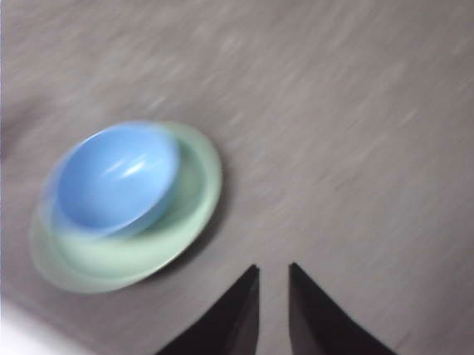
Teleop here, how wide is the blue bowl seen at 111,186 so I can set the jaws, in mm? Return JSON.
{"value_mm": 134}
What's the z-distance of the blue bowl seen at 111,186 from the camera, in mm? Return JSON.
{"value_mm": 440}
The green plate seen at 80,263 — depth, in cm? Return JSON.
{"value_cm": 41.0}
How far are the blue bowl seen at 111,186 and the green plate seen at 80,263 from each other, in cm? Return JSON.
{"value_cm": 9.2}
